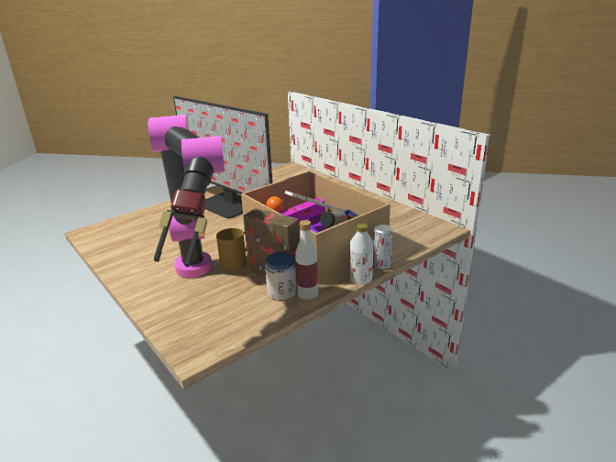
Tell me how far into the scene the jar located at (x=280, y=276) sits, measured from the camera. Answer in cm.
About 135 cm.
In the actual world, the bottle located at (x=361, y=256) is how far from the jar located at (x=280, y=276)? Answer in cm.
About 24 cm.
Of point (x=200, y=227) and the monitor located at (x=237, y=149), is the latter farther from the camera?
Yes.
what depth is point (x=258, y=254) at
Answer in cm.
About 148 cm.
